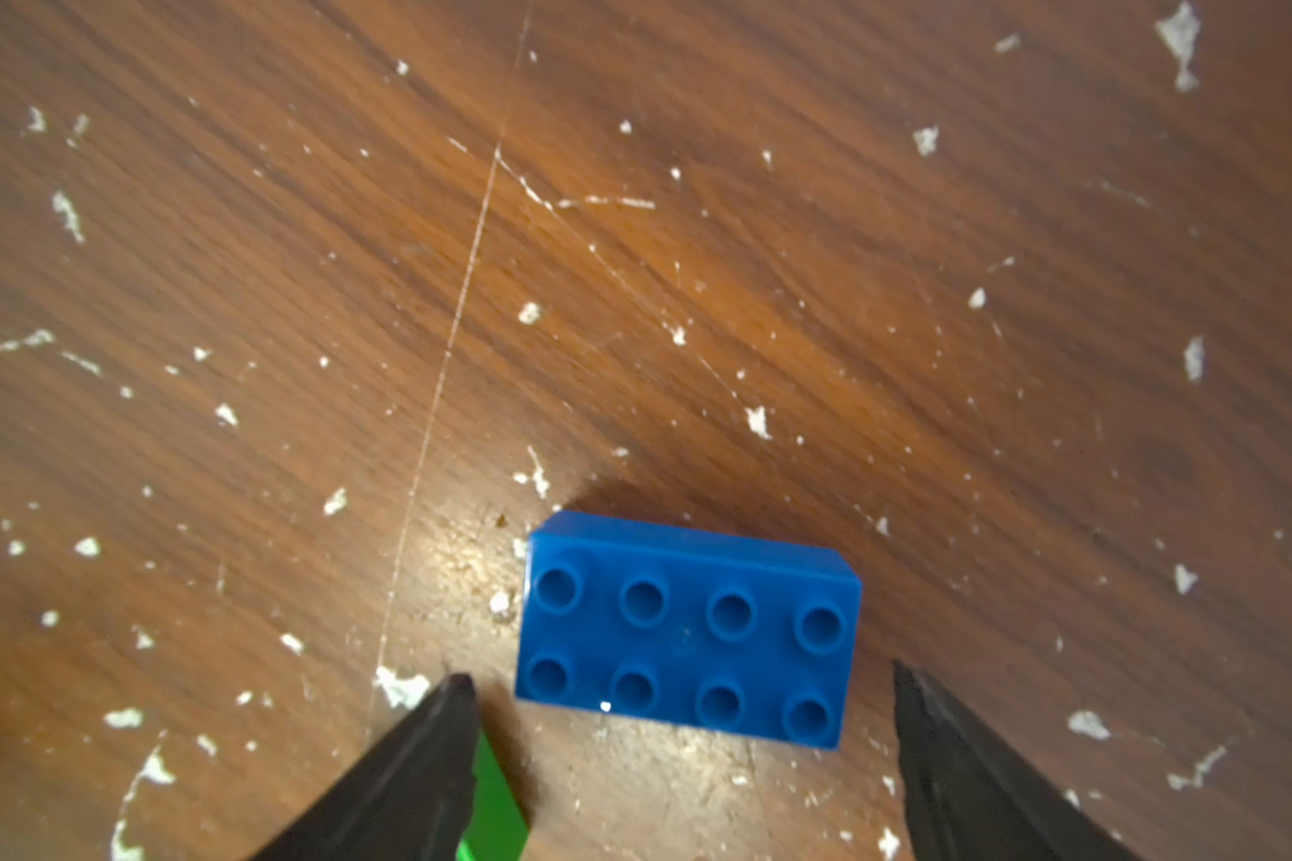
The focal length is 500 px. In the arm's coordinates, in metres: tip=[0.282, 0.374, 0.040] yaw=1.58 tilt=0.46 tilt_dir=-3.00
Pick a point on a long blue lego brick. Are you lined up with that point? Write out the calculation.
Long blue lego brick: at (678, 626)
Where the gripper would land: (672, 706)
Error right in the image: about 0.001 m
Error up in the image: about 0.015 m
Image right, in the arm's axes = (cos(yaw), sin(yaw)) = (cos(1.58), sin(1.58)) = (-0.009, 1.000)
Image up, in the arm's axes = (-sin(yaw), cos(yaw)) = (-1.000, -0.009)
Move = error right * image right + error up * image up = 0.001 * (-0.009, 1.000) + 0.015 * (-1.000, -0.009) = (-0.015, 0.001) m
Goal = tip + move = (0.282, 0.374) + (-0.015, 0.001) = (0.267, 0.375) m
Length of the move = sqrt((-0.015)^2 + 0.001^2) = 0.015 m
Lined up (within 0.02 m)? 0.015 < 0.02, so yes
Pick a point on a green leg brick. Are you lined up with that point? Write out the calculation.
Green leg brick: at (501, 831)
Where the gripper would land: (672, 706)
Error right in the image: about -0.038 m
Error up in the image: about -0.034 m
Image right, in the arm's axes = (cos(yaw), sin(yaw)) = (cos(1.58), sin(1.58)) = (-0.009, 1.000)
Image up, in the arm's axes = (-sin(yaw), cos(yaw)) = (-1.000, -0.009)
Move = error right * image right + error up * image up = -0.038 * (-0.009, 1.000) + (-0.034) * (-1.000, -0.009) = (0.034, -0.038) m
Goal = tip + move = (0.282, 0.374) + (0.034, -0.038) = (0.316, 0.336) m
Length of the move = sqrt(0.034^2 + (-0.038)^2) = 0.051 m
Lined up (within 0.02 m)? 0.051 >= 0.02, so no
